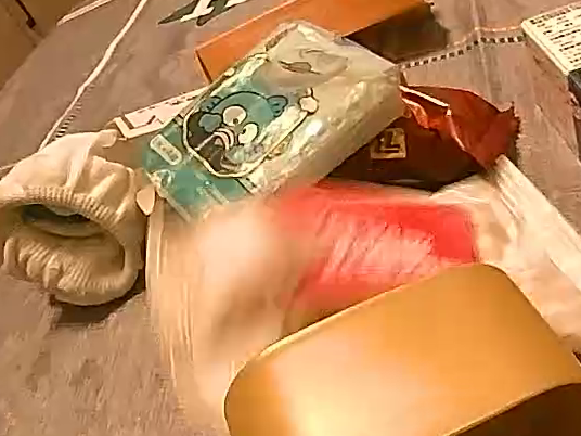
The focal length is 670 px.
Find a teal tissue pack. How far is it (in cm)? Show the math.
Pixel: (275, 122)
Endpoints: (164, 200), (372, 53)
Size in the image = sqrt((372 - 164)^2 + (200 - 53)^2) = 255 px
Real size: about 8.0 cm
Depth = focal length * real size / size in the image = 670 * 8.0 / 255 = 21.0 cm
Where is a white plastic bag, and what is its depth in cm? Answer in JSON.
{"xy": [546, 263], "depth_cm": 16.3}
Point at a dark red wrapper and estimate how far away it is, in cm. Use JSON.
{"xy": [438, 132], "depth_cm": 19.5}
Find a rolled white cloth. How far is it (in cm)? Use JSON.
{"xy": [69, 230], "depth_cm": 24.7}
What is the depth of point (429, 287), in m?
0.113
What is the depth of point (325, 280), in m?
0.154
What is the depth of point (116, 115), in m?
0.374
